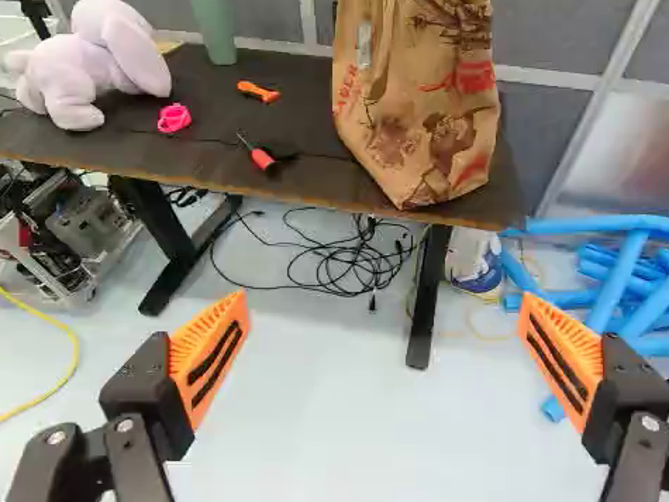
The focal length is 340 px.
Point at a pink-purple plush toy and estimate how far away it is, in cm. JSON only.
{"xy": [107, 52], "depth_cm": 68.1}
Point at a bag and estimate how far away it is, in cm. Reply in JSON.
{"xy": [414, 85], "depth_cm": 45.6}
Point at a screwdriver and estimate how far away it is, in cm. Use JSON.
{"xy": [264, 161], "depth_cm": 59.1}
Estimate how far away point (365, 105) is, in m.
0.549
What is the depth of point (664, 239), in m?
1.201
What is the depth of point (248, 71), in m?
0.918
